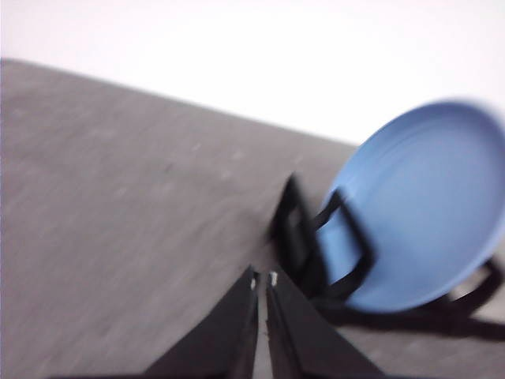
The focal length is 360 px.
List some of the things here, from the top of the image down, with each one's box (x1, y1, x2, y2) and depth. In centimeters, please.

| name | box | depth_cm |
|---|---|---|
| blue plate | [318, 103, 505, 313] | 33.4 |
| black dish rack | [268, 174, 505, 340] | 36.1 |

